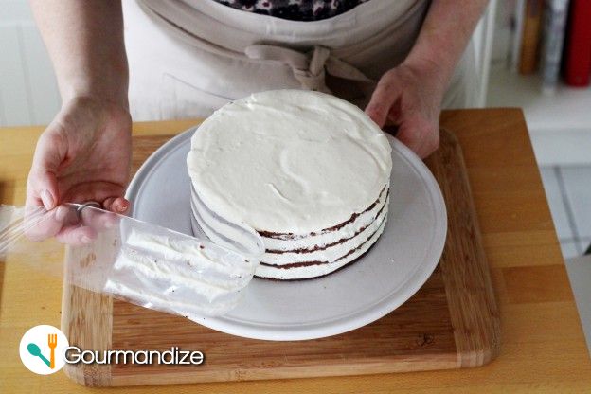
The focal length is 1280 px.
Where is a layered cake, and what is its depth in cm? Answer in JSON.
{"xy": [293, 179], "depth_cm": 119.9}
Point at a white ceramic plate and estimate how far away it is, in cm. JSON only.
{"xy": [329, 291], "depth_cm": 121.2}
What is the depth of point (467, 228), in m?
1.35
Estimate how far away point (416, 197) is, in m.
1.30
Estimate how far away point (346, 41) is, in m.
1.48
